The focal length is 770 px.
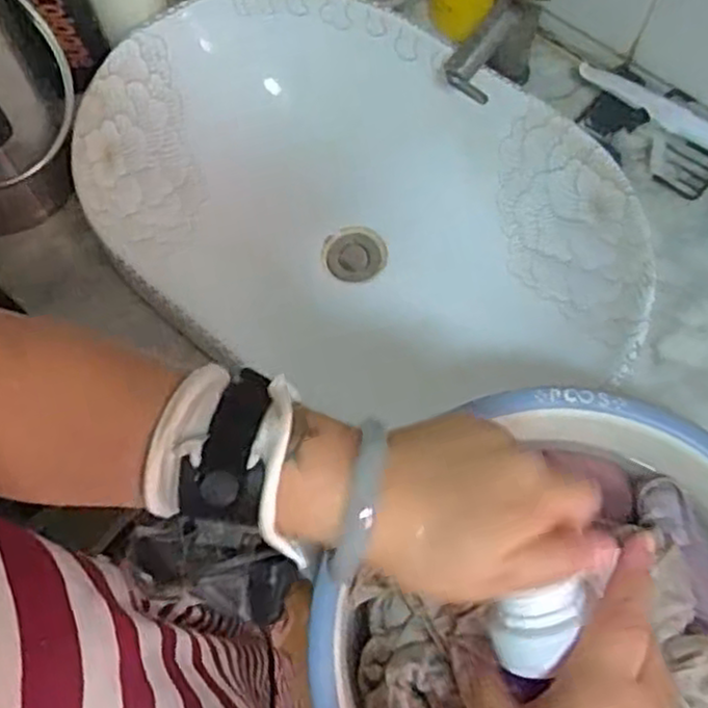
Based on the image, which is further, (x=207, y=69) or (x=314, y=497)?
(x=207, y=69)

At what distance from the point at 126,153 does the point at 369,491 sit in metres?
0.585

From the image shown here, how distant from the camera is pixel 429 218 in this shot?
83.5cm

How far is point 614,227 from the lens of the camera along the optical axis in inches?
28.67

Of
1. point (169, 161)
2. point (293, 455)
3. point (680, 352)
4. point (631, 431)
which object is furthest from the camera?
point (169, 161)

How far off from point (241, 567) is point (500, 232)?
0.566 meters

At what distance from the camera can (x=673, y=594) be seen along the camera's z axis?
518mm

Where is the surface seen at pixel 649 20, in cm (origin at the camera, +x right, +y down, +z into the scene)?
(28.5, -32.3, 74.8)

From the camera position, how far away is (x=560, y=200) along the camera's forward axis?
769 millimetres

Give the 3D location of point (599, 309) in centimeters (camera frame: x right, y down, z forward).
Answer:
(22.2, -4.1, 70.1)

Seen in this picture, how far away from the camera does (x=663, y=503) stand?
57.7cm

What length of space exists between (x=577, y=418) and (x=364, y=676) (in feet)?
0.778

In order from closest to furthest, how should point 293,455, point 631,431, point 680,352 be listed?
point 293,455 < point 631,431 < point 680,352

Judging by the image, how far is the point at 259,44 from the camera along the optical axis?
83.0 centimetres

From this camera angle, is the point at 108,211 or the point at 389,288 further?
the point at 389,288

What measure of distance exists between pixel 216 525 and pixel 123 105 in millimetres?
605

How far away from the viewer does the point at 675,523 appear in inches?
22.38

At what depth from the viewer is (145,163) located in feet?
2.646

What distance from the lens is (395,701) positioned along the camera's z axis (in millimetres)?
495

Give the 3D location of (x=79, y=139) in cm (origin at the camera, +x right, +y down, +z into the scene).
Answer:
(-26.6, -20.8, 73.9)

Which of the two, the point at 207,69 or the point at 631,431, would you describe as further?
the point at 207,69

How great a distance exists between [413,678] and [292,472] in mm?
238
